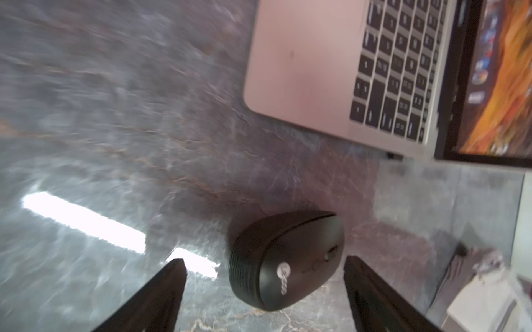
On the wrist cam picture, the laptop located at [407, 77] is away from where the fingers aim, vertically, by 76 mm up.
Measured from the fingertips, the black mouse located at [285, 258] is 28 mm away.
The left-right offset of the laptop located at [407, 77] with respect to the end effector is 139 mm to the right.
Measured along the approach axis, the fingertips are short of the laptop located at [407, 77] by 135 mm.
